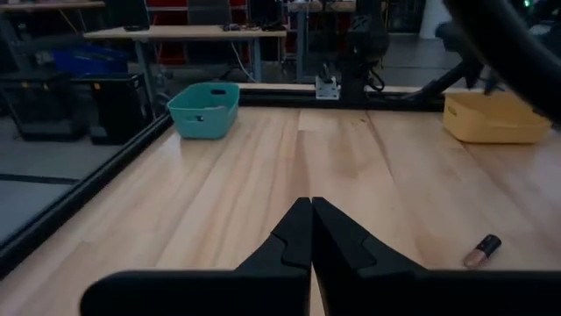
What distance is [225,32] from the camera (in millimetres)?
2604

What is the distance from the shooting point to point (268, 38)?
293.0cm

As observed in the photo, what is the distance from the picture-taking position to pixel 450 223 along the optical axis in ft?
1.024

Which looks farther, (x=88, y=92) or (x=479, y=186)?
(x=88, y=92)

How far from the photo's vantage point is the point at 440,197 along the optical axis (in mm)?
353

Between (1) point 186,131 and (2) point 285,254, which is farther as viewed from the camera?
(1) point 186,131

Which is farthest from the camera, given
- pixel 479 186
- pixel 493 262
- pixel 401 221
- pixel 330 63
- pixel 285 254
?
pixel 330 63

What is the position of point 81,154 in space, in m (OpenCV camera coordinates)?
(-1.557, -0.044, 2.184)

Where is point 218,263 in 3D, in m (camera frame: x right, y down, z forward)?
(-0.061, 0.098, 0.269)

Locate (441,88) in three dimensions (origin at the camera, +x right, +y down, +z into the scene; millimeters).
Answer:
(332, -151, 589)

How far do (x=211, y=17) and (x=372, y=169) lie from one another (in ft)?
10.266

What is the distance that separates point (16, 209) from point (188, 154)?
184.6cm

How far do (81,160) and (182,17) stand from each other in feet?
6.363

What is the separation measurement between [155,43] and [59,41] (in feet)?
3.029

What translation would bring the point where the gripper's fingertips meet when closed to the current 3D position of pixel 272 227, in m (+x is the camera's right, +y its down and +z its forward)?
(-0.021, 0.054, 0.202)

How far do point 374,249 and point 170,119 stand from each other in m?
0.552

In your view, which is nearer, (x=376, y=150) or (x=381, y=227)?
(x=381, y=227)

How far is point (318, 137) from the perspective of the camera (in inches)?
19.80

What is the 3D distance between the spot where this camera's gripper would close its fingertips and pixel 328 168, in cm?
30.9

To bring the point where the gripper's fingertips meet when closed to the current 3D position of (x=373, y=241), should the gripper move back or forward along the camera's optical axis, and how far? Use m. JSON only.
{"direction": "back", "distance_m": 0.040}

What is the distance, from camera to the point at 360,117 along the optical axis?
22.90 inches

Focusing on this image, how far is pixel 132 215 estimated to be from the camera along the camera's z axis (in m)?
0.329

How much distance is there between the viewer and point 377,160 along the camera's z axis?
0.434 meters

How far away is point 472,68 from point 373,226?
0.348 meters

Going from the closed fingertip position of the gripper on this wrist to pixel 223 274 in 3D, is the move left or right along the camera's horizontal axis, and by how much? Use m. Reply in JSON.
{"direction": "left", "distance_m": 0.017}

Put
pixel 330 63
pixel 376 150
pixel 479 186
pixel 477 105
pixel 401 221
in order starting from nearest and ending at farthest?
1. pixel 401 221
2. pixel 479 186
3. pixel 376 150
4. pixel 477 105
5. pixel 330 63

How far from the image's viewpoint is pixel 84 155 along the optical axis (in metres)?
2.170
